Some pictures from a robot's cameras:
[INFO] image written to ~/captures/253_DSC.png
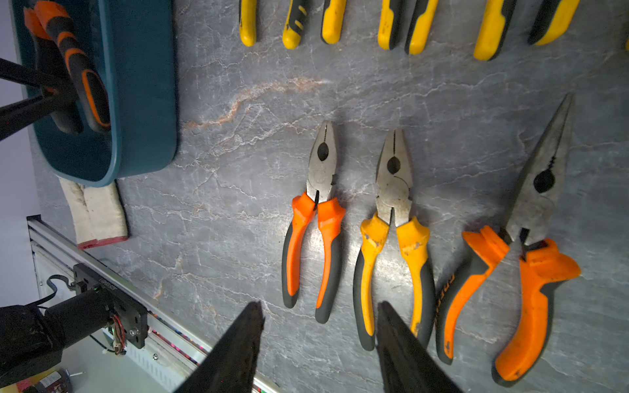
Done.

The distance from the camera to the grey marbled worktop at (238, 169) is 222 mm.
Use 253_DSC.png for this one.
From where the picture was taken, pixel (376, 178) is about 154 mm away.
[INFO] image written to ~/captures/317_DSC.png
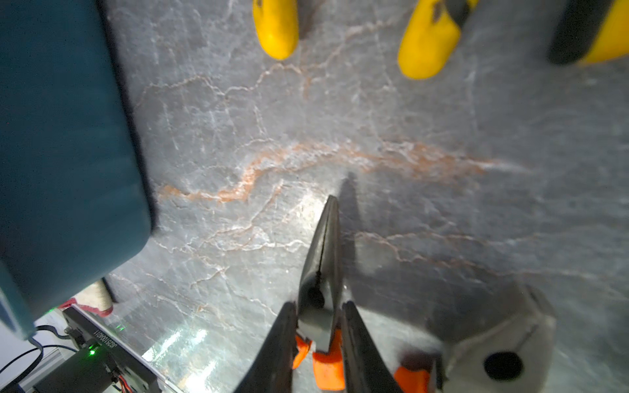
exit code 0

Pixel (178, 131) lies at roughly 111 mm from the camera.
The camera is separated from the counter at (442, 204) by 72 mm.
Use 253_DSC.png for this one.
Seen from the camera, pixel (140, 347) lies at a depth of 350 mm.
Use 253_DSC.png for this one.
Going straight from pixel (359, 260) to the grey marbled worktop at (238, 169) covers 141 mm.
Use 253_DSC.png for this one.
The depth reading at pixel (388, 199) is 151 mm.
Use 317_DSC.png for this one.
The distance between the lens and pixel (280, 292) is 120 mm.
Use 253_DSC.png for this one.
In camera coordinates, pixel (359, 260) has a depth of 169 mm.
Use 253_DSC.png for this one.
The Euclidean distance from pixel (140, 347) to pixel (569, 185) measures 535 mm.
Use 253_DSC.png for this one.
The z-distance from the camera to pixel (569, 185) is 127 mm.
